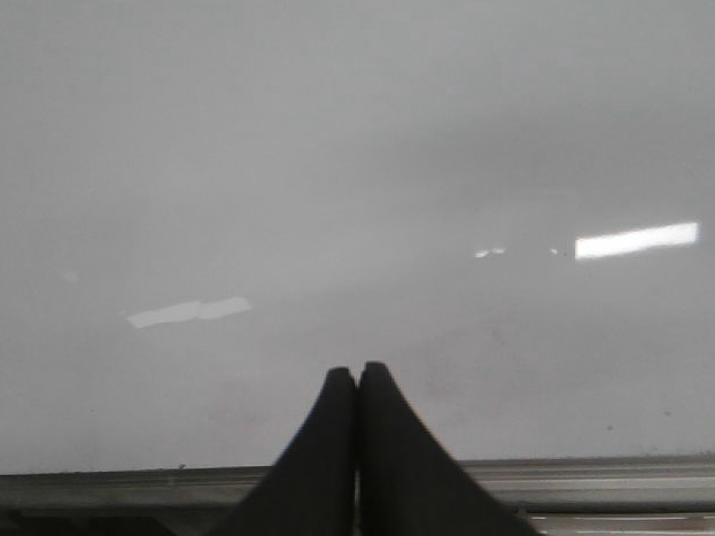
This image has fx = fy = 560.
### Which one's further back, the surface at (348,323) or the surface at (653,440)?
It's the surface at (348,323).

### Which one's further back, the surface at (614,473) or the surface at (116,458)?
It's the surface at (116,458).

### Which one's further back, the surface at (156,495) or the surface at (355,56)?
It's the surface at (156,495).

